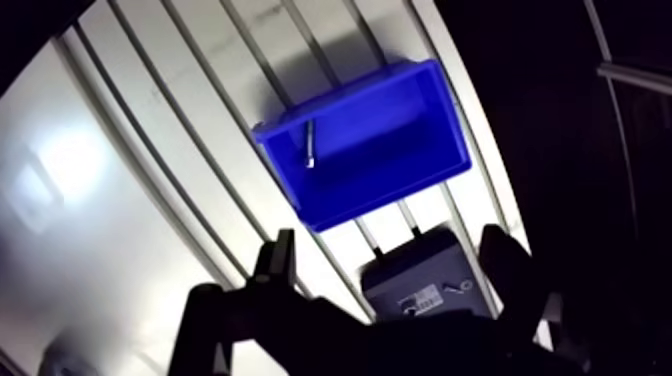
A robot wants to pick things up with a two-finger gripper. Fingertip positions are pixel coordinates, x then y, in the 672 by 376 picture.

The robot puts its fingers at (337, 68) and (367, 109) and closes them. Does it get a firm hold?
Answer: Yes

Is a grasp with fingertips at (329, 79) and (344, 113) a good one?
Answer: Yes

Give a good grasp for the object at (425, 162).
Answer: [[368, 161], [369, 219]]

